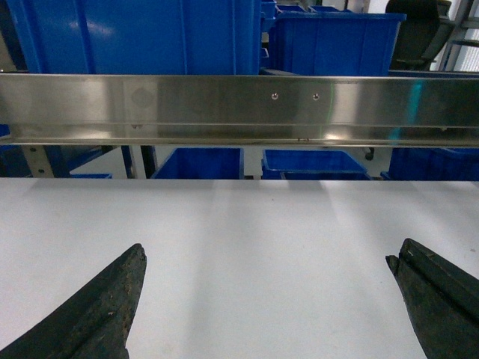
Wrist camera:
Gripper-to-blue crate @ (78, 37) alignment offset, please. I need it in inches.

Adjust 8.8 inches to the left and 1.5 inches up.

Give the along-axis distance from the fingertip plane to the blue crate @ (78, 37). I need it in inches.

14.2 inches from the fingertips.

